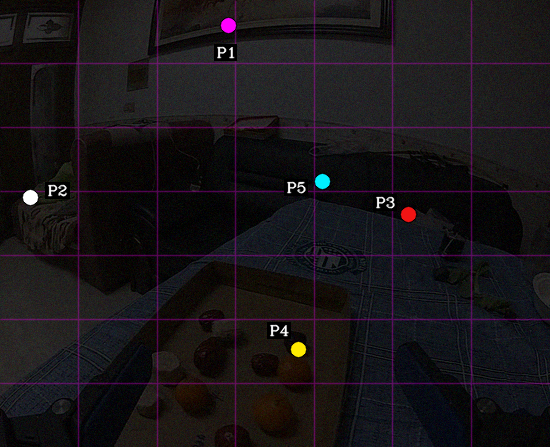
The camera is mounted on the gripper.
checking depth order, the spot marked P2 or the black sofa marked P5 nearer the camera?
the black sofa marked P5
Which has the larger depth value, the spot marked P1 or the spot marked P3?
the spot marked P1
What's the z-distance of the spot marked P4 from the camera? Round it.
30 centimetres
